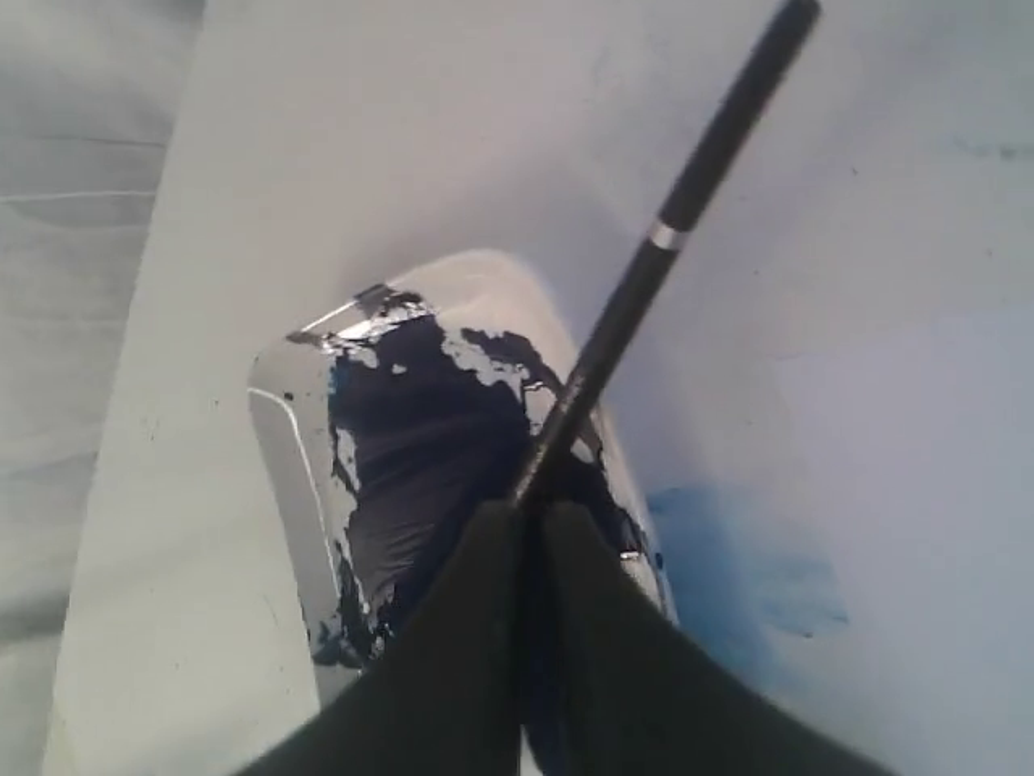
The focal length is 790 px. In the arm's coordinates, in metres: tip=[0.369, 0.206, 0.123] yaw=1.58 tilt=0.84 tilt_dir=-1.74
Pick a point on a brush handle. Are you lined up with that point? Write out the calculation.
Brush handle: at (773, 47)
Where the gripper would land if lowered vertically: (862, 427)
Offset right in the image ≈ -0.035 m
Offset up in the image ≈ 0.090 m
Image right, in the arm's axes = (cos(yaw), sin(yaw)) = (cos(1.58), sin(1.58)) = (-0.009, 1.000)
Image up, in the arm's axes = (-sin(yaw), cos(yaw)) = (-1.000, -0.009)
Move = offset right × image right + offset up × image up = -0.035 × (-0.009, 1.000) + 0.090 × (-1.000, -0.009) = (-0.090, -0.036) m
Goal = tip + move = (0.369, 0.206) + (-0.090, -0.036) = (0.279, 0.170) m
Distance to move = √((-0.090)² + (-0.036)²) = 0.097 m
Lined up (within 0.02 m)? 0.097 ≥ 0.02, so no
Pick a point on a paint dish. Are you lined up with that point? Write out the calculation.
Paint dish: at (399, 408)
Where the gripper would land if lowered vertically: (862, 427)
Offset right in the image ≈ -0.185 m
Offset up in the image ≈ -0.038 m (as if seen from straight overhead; perspective puts the point's pixel above the landing spot)
Image right, in the arm's axes = (cos(yaw), sin(yaw)) = (cos(1.58), sin(1.58)) = (-0.009, 1.000)
Image up, in the arm's axes = (-sin(yaw), cos(yaw)) = (-1.000, -0.009)
Move = offset right × image right + offset up × image up = -0.185 × (-0.009, 1.000) + (-0.038) × (-1.000, -0.009) = (0.040, -0.185) m
Goal = tip + move = (0.369, 0.206) + (0.040, -0.185) = (0.409, 0.021) m
Distance to move = √(0.040² + (-0.185)²) = 0.189 m
Lined up (within 0.02 m)? 0.189 ≥ 0.02, so no
